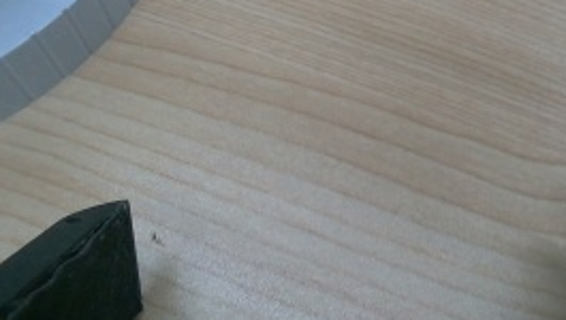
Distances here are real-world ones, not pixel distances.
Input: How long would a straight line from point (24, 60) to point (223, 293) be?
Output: 7.6 centimetres
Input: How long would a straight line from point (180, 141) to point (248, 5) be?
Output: 4.9 centimetres
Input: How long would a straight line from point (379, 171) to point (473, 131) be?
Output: 2.7 centimetres
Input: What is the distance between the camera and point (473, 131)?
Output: 11.3 centimetres
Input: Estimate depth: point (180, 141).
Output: 11.7 centimetres
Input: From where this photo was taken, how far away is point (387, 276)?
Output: 9.6 centimetres
